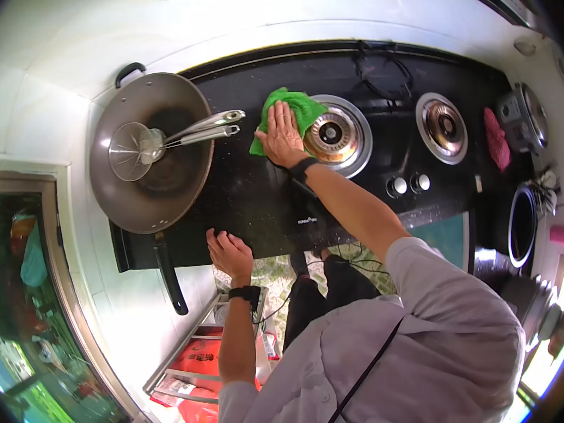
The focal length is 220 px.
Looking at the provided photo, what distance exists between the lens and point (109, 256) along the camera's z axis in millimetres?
499

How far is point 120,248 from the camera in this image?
541 millimetres

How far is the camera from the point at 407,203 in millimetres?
524

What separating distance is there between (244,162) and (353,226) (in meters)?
0.324

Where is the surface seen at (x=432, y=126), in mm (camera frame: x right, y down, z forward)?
(448, -246, 486)

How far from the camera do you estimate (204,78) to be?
528mm

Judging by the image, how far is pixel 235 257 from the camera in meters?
0.512

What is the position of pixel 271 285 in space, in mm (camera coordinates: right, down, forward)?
(-63, 479, 1345)

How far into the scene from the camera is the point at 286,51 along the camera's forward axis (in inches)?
19.86

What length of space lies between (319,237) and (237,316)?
276 millimetres

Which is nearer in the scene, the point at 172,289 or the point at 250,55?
the point at 172,289

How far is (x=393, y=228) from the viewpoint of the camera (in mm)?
306

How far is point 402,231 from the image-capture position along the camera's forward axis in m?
0.300

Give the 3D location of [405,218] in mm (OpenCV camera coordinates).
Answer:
(345, 21, 532)

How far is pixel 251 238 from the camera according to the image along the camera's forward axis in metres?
0.552

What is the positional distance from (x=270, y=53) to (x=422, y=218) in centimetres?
64.8

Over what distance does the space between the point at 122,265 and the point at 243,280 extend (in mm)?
415

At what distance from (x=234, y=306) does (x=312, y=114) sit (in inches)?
19.15

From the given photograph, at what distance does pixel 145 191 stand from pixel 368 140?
1.934ft
